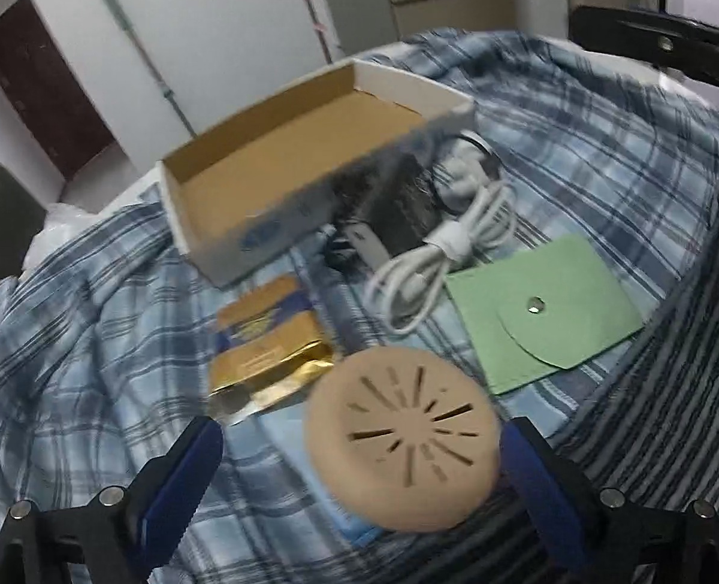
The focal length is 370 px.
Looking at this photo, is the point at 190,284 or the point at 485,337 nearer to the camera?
the point at 485,337

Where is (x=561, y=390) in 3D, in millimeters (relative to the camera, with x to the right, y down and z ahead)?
(97, 46, 154)

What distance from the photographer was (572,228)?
20.8 cm

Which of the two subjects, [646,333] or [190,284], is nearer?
[646,333]

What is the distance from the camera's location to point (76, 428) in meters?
0.184

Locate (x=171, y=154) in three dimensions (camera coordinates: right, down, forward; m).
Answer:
(-0.189, -0.142, 0.320)

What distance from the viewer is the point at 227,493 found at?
15.0cm

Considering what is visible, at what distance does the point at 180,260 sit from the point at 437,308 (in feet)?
0.699

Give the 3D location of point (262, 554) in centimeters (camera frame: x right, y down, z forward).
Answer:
(-4.6, 12.1, 13.6)

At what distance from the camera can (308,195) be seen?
0.757 feet

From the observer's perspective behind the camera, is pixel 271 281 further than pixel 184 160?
No

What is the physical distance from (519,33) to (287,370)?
430mm

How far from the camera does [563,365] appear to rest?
0.154 metres

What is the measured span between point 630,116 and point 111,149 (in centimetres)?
411.1

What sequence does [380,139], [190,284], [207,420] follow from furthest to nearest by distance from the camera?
[380,139] → [190,284] → [207,420]

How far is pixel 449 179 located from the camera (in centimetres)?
22.8

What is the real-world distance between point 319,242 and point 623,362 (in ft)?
0.648

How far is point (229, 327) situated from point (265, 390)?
1.95 inches

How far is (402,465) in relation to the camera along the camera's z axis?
0.115 m

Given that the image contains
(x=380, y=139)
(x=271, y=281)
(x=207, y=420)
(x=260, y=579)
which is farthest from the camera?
(x=380, y=139)

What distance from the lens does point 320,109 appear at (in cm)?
37.3

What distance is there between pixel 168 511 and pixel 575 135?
0.364 metres

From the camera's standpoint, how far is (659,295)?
0.542ft
